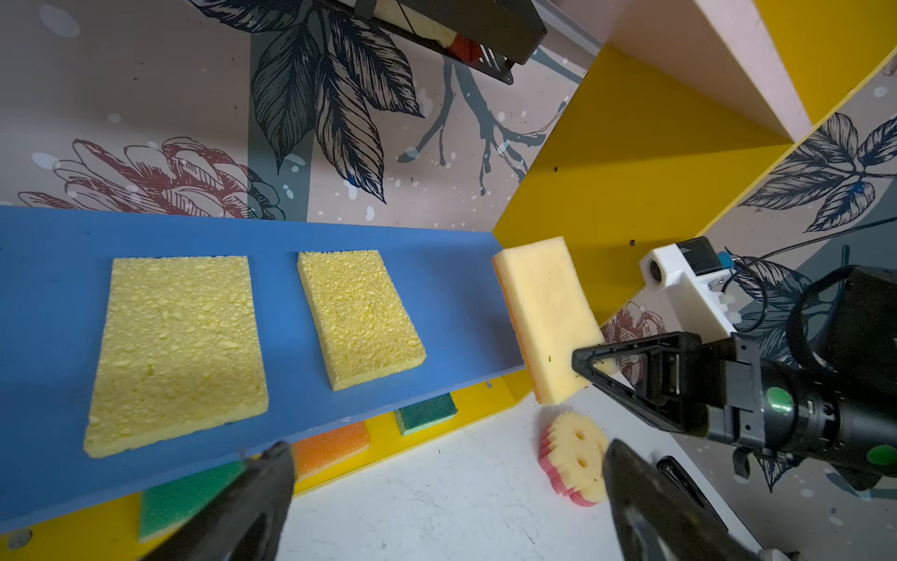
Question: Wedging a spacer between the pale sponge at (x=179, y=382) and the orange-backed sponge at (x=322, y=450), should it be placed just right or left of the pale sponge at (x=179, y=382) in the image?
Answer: right

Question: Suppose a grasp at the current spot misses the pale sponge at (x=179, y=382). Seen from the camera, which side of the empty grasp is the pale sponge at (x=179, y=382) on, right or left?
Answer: left

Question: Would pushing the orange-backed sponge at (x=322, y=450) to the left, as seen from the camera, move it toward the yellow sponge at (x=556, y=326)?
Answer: no

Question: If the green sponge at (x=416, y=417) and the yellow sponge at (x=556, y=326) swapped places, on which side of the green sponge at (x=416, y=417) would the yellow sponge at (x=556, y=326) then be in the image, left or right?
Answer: left

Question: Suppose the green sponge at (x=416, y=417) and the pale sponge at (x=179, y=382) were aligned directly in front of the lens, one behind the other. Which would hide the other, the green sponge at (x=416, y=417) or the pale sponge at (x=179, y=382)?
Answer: the pale sponge

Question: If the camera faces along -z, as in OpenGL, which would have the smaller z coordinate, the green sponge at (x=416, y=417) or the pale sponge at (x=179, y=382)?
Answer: the green sponge

